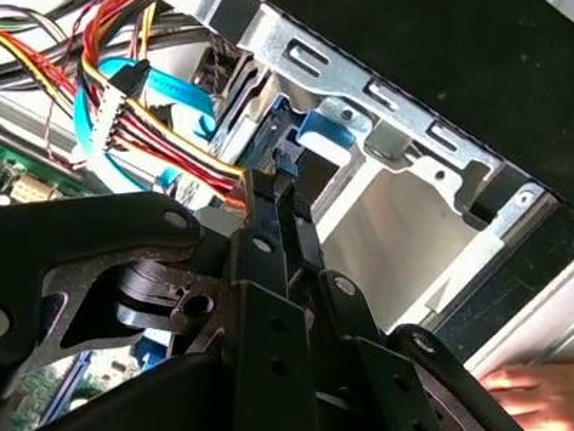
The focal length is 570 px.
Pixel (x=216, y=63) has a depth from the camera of 285 mm.
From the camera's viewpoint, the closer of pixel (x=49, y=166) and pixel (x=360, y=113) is pixel (x=360, y=113).
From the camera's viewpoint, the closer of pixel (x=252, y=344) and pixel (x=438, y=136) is pixel (x=252, y=344).
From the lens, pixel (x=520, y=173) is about 170 mm away.
